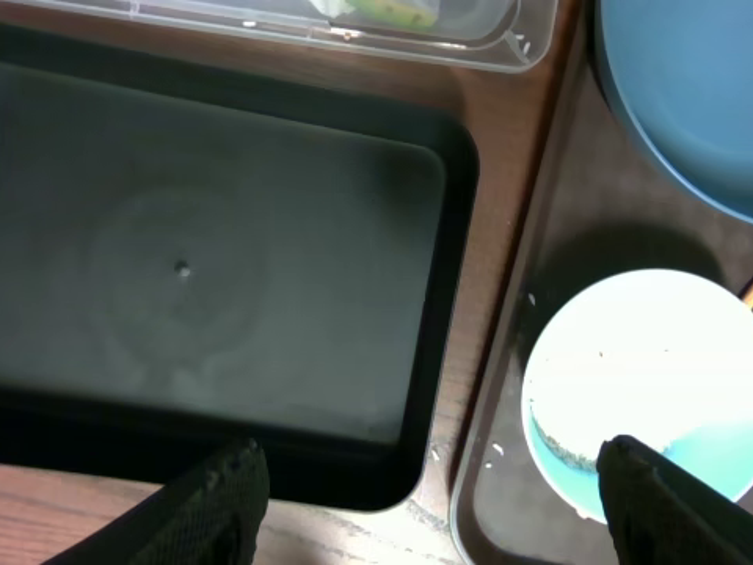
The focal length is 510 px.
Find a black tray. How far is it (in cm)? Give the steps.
Pixel: (196, 226)
Opposite edges: (130, 478), (205, 67)
Span in the image = sqrt((205 - 130)**2 + (478 - 67)**2) = 418 px
True span ~ 19.5 cm
Depth = focal length * true span / span in the image = 510 * 19.5 / 418 = 23.8 cm
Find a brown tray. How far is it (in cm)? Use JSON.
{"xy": [615, 222], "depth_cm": 27.7}
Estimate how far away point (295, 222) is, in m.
0.265
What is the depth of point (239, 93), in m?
0.247
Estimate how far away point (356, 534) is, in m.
0.286
